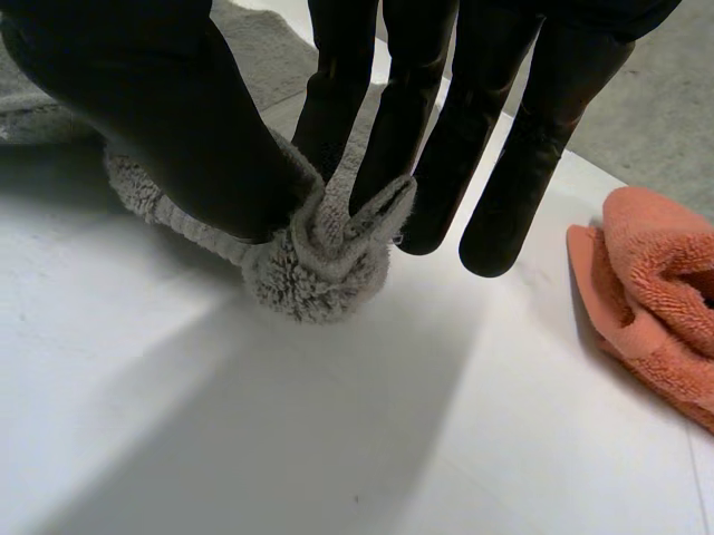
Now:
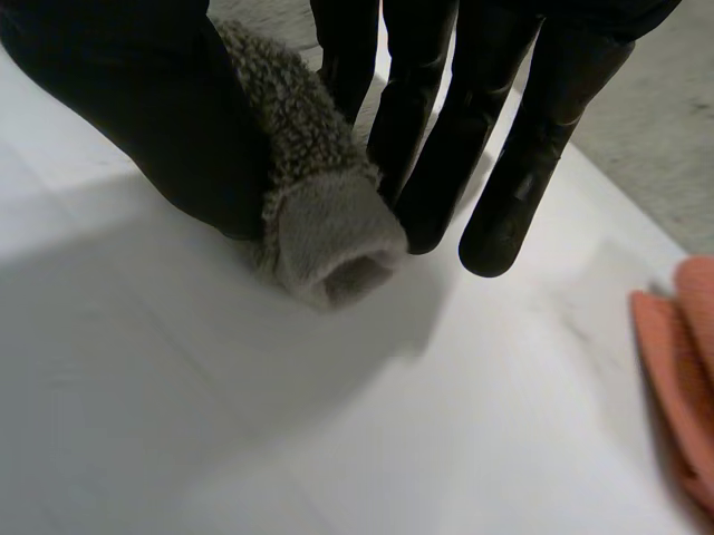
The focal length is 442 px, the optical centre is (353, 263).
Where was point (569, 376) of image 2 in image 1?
[504, 288]
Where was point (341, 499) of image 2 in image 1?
[330, 359]
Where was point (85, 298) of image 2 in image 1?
[160, 270]
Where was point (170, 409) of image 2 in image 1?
[220, 319]
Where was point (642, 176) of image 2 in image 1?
[587, 134]
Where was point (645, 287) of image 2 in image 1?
[588, 223]
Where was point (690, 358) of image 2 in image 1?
[603, 262]
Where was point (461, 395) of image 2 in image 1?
[411, 304]
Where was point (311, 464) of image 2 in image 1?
[309, 342]
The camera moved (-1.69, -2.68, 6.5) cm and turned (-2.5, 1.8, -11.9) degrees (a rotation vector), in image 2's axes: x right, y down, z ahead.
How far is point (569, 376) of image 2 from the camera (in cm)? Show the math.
Same point in image 1: (504, 288)
Lens distortion: small
With the camera's turn undone = (504, 288) rotated by (2.5, -1.8, 11.9) degrees = (482, 297)
Parallax in x = 482 - 569 = -87 px
Pixels from centre = 482 - 353 = 129 px
Depth = (focal length · move right - pixels from centre · move ahead) / parallax = (442 · (-1.69) - 129 · 6.5) / (-87) = (-746.98 - 838.5) / (-87) = -1585.48 / (-87) = 18.2 cm
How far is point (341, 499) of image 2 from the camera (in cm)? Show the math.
Same point in image 1: (330, 359)
Lens distortion: small
With the camera's turn undone = (330, 359) rotated by (2.5, -1.8, 11.9) degrees = (299, 331)
Parallax in y = 331 - 499 = -168 px
Pixels from centre = 331 - 263 = 68 px
Depth = (focal length · move down - pixels from centre · move ahead) / parallax = (442 · (-2.68) - 68 · 6.5) / (-168) = (-1184.56 - 442) / (-168) = -1626.56 / (-168) = 9.7 cm
